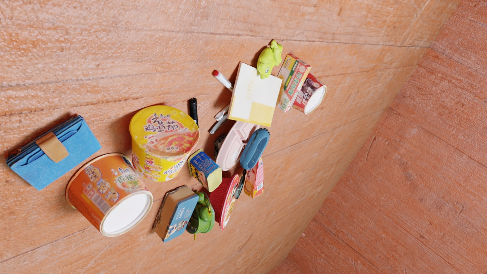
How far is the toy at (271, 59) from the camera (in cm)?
91.3
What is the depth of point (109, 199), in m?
0.669
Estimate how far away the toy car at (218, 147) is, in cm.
103.8
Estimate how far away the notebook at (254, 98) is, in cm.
94.4
